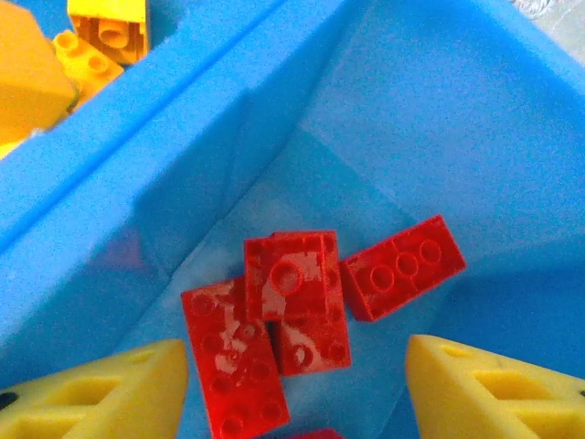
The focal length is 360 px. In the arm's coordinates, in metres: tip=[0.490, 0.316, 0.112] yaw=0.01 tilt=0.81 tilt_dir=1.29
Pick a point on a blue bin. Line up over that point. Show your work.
Blue bin: at (229, 120)
Spot straight below the gripper: (254, 350)
Gap right in the picture ≈ -0.022 m
Gap up in the picture ≈ 0.052 m
Picture right, in the arm's axes = (cos(yaw), sin(yaw)) = (cos(0.01), sin(0.01)) = (1.000, 0.010)
Picture up, in the arm's axes = (-sin(yaw), cos(yaw)) = (-0.010, 1.000)
Move = gap right × picture right + gap up × picture up = -0.022 × (1.000, 0.010) + 0.052 × (-0.010, 1.000) = (-0.023, 0.052) m
New position = tip + move = (0.490, 0.316) + (-0.023, 0.052) = (0.467, 0.368) m
Distance to move = √((-0.023)² + 0.052²) = 0.057 m
Lined up before moving (within 0.02 m)? 0.057 ≥ 0.02, so no
